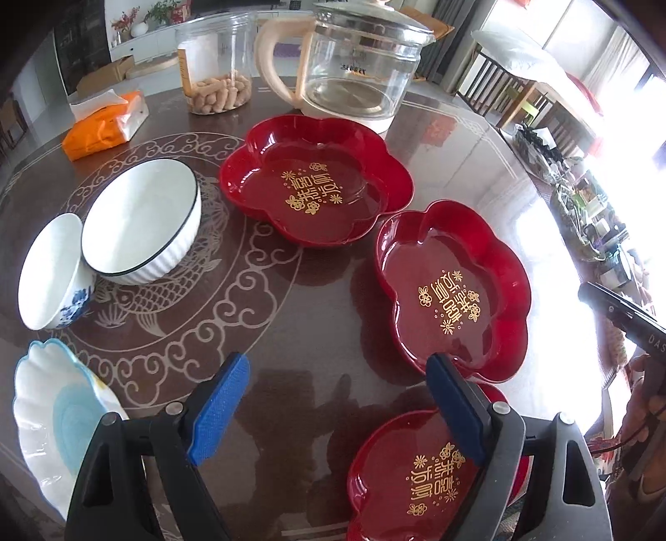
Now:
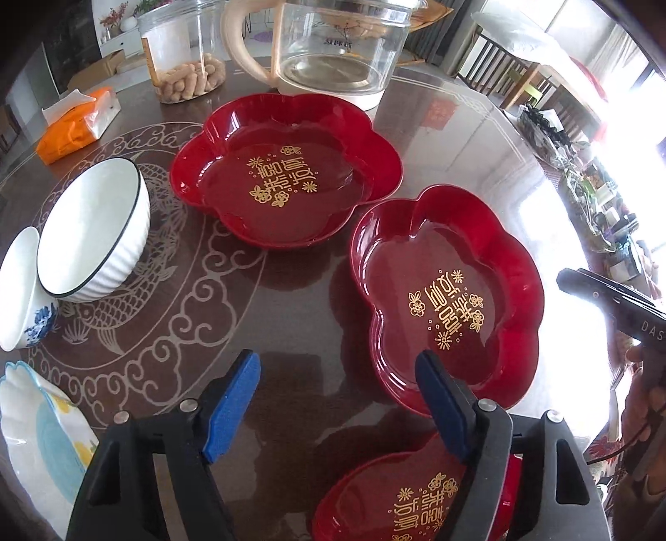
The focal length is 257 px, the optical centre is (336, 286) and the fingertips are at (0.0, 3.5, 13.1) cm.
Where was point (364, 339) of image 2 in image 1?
[383, 323]
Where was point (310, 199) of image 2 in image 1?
[336, 210]
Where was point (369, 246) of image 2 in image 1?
[387, 248]
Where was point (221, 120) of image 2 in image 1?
[260, 136]
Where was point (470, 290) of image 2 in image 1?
[468, 287]
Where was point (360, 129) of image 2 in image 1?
[377, 151]
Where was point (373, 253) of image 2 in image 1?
[390, 254]
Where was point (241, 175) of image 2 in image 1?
[277, 185]
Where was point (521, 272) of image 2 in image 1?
[510, 273]
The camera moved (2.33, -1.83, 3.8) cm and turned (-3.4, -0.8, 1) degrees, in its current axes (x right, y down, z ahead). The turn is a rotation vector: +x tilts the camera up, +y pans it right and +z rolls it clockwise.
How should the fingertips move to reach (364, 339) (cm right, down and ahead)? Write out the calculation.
Same point in image 1: (383, 323)
Lens distortion: small
Corrected for the turn = (383, 323) rotated by (3.4, 0.8, -1) degrees = (387, 307)
Shift in y = 307 - 339 = -32 px
Pixels from centre = 307 - 286 = 21 px
Depth = (focal length · move down - pixels from centre · move ahead) / shift = (257 · (-1.83) - 21 · 3.8) / (-32) = (-470.31 - 79.8) / (-32) = -550.11 / (-32) = 17.2 cm
Right of the camera = (x - centre x) · depth / focal length = (364 - 336) · 17.2 / 257 = 1.9 cm
Down from the camera = (y - centre y) · depth / focal length = (339 - 286) · 17.2 / 257 = 3.5 cm
Offset = (right, down, depth) - fingertips = (1.9, 3.5, 17.2) - (0.0, 3.5, 13.1) = (1.9, 0.0, 4.1) cm
If I closed now, would that point be between the fingertips? no
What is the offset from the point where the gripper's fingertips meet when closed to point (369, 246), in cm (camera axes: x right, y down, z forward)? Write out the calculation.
Same point in image 1: (387, 248)
Lens distortion: small
Corrected for the turn = (387, 248) rotated by (3.4, 0.8, -1) degrees = (390, 231)
Shift in x = 390 - 369 = 21 px
Pixels from centre = 390 - 336 = 54 px
Depth = (focal length · move right - pixels from centre · move ahead) / shift = (257 · 2.33 - 54 · 3.8) / 21 = (598.81 - 205.2) / 21 = 393.61 / 21 = 18.7 cm
Right of the camera = (x - centre x) · depth / focal length = (369 - 336) · 18.7 / 257 = 2.4 cm
Down from the camera = (y - centre y) · depth / focal length = (246 - 286) · 18.7 / 257 = -2.9 cm
Offset = (right, down, depth) - fingertips = (2.4, -2.9, 18.7) - (0.0, 3.5, 13.1) = (2.4, -6.4, 5.6) cm
If I closed now, would that point be between the fingertips? no
